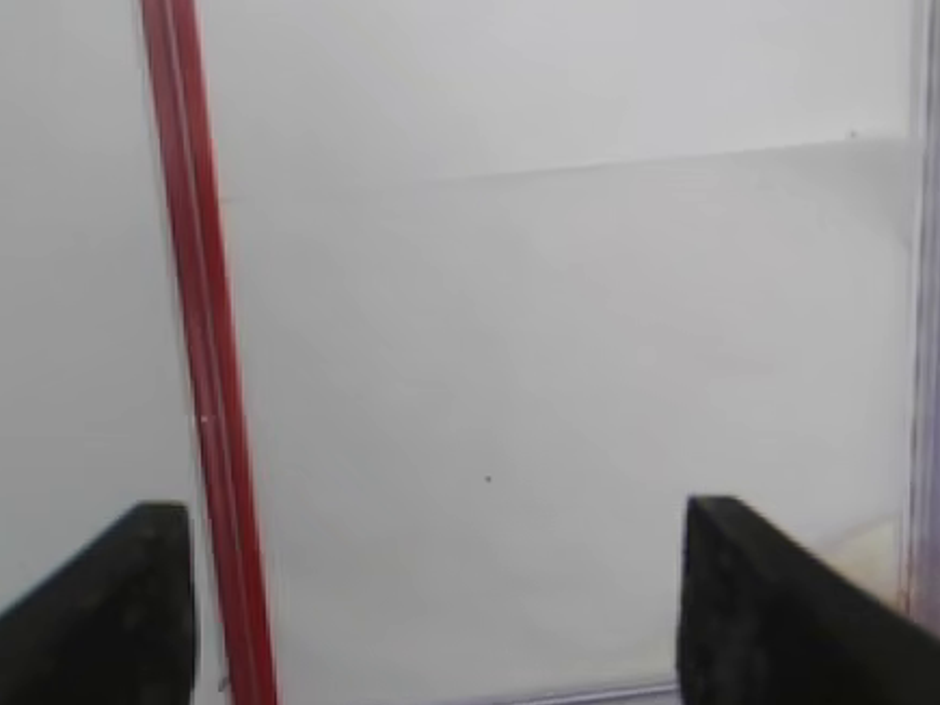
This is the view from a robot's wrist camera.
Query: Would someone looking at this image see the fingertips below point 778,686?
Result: No.
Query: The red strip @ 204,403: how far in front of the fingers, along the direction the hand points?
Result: That'd be 0.111 m.
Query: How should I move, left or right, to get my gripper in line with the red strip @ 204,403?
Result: Hmm, left.
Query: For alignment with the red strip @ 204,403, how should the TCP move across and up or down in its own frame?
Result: Move the gripper 0.051 m left and 0.031 m down.
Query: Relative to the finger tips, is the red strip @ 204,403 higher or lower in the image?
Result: The red strip @ 204,403 is higher in the image.
